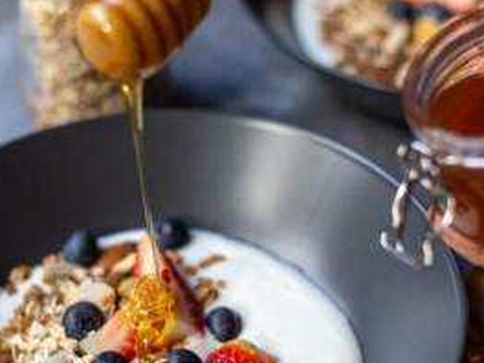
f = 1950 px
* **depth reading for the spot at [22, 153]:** 0.680 m.
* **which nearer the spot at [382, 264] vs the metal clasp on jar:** The metal clasp on jar.
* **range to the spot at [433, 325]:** 0.613 m.
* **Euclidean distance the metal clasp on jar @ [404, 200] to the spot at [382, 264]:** 0.102 m.
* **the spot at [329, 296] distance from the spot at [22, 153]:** 0.119 m.
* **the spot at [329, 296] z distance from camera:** 0.658 m.
